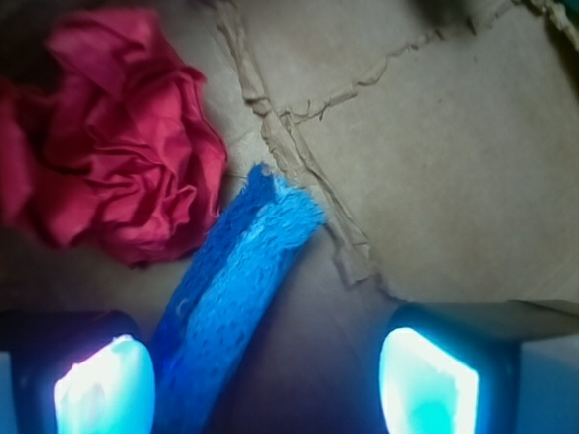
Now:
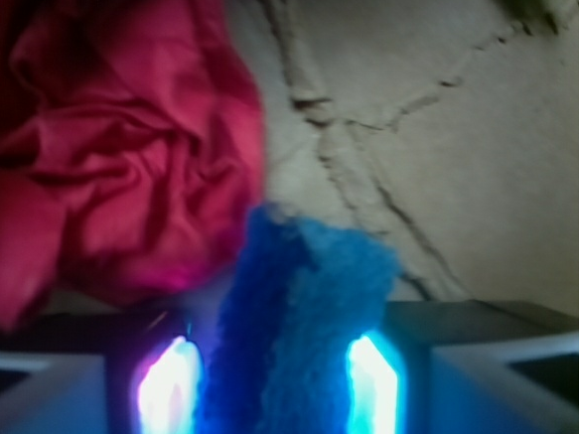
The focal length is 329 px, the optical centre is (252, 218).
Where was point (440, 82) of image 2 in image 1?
[358, 83]
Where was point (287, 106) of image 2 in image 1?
[241, 103]
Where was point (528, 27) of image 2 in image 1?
[442, 33]
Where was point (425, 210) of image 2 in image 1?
[338, 175]
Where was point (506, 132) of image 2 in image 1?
[410, 119]
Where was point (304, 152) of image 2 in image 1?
[252, 134]
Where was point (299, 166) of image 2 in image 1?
[249, 143]
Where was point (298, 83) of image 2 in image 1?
[247, 88]
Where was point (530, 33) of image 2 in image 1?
[443, 38]
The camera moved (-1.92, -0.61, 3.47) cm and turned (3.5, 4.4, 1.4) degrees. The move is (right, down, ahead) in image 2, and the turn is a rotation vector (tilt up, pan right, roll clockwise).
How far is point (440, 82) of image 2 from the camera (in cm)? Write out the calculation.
Same point in image 1: (358, 83)
Lens distortion: too large to triangulate
Estimated depth ≈ 7.5 cm
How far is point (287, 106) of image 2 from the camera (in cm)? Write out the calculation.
Same point in image 1: (241, 103)
Lens distortion: small
With the camera's turn undone = (241, 103) rotated by (-3.5, -4.4, -1.4) degrees = (214, 125)
Shift in x = 214 - 287 = -73 px
Pixels from centre = 214 - 252 = -38 px
Depth = (focal length * move right - pixels from centre * move ahead) / shift = (329 * (-1.92) - (-38) * 3.47) / (-73) = (-631.68 - (-131.86)) / (-73) = -499.82 / (-73) = 6.8 cm
